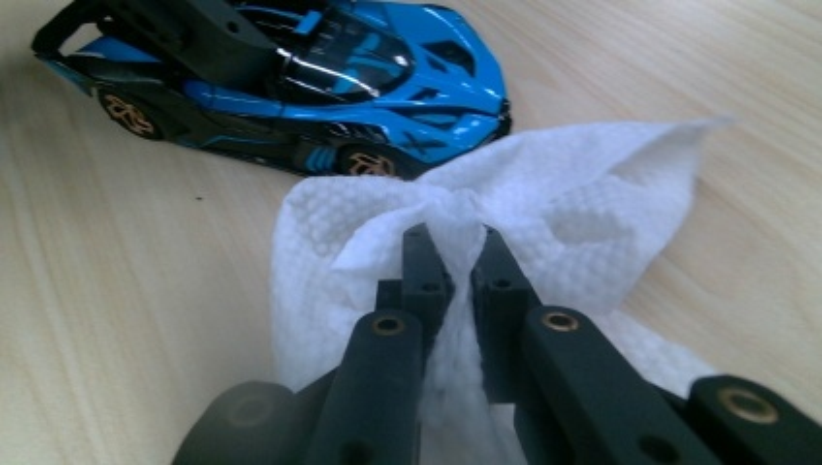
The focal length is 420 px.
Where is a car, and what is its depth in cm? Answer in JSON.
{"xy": [355, 86], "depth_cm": 12.5}
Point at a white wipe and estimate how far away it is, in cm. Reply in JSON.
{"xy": [578, 188], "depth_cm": 9.9}
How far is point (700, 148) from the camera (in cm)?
13.4
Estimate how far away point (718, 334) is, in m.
0.104
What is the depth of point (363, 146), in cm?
11.8
